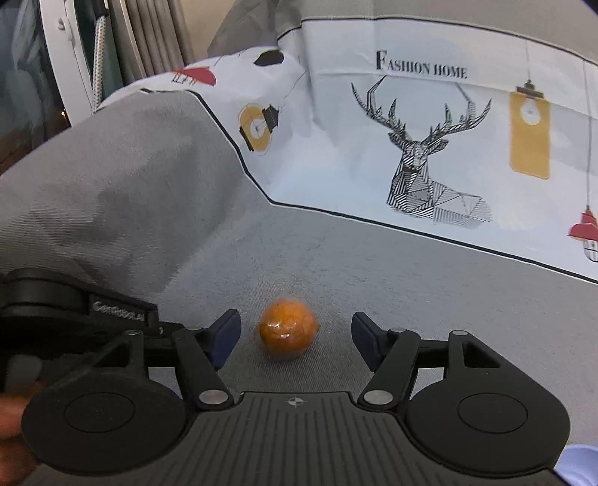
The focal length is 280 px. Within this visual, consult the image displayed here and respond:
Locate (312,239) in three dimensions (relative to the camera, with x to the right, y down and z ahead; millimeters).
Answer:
(17, -10, 281)

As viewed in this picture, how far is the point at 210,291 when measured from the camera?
24.8 centimetres

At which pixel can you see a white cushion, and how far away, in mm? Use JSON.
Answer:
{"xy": [429, 142], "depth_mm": 309}

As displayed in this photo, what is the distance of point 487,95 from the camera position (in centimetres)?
25.6

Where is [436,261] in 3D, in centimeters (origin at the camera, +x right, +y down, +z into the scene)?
(12.8, 1.1, 23.4)

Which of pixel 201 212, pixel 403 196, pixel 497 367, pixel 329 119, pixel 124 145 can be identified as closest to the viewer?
pixel 497 367

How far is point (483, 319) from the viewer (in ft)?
0.597

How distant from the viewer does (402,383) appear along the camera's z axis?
0.063 m

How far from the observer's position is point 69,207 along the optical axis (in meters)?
0.165

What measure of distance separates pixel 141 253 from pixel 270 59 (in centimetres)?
35.2

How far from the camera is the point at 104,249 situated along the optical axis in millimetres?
198

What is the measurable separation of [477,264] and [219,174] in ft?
0.902

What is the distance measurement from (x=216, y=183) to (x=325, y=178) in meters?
0.140

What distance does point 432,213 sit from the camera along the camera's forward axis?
0.279 m

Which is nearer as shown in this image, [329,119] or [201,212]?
[201,212]

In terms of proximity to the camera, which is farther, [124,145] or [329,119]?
[329,119]

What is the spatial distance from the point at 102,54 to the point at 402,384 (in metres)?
0.707

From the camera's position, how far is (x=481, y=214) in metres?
0.261
